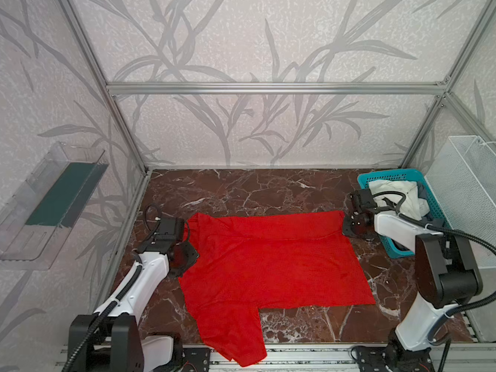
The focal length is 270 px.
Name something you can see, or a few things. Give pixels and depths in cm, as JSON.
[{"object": "aluminium frame", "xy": [111, 89], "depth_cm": 96.4}]
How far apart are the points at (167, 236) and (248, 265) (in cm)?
35.7
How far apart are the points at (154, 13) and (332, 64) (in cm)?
58.0
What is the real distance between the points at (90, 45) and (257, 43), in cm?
52.7
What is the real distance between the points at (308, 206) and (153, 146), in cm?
71.6
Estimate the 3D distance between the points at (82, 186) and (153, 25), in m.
0.533
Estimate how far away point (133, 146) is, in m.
1.152
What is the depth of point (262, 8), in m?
0.808
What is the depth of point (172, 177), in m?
1.216
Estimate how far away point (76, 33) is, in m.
0.812
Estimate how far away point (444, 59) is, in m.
0.918
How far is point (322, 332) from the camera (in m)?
0.806
